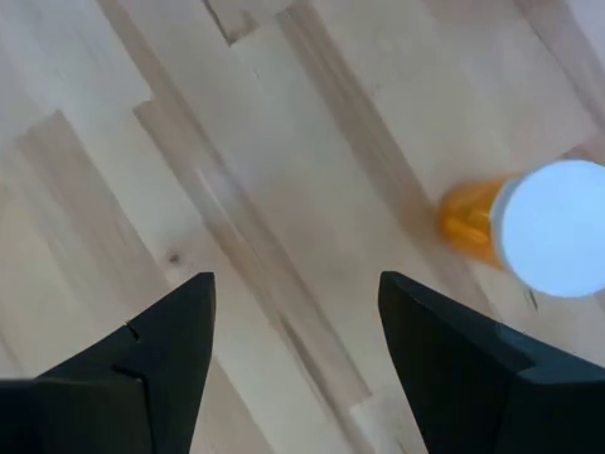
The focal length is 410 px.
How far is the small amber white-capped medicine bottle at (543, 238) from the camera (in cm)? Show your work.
Real size ≈ 4.2 cm
Edge pixels: (528, 171), (557, 297)
Apparent size = √((557 − 528)² + (297 − 171)²) = 129 px
Depth = focal length × real size ÷ apparent size = 410 × 4.2 ÷ 129 = 13.3 cm
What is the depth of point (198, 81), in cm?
19.8
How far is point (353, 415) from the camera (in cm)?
20.3
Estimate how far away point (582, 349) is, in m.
0.20
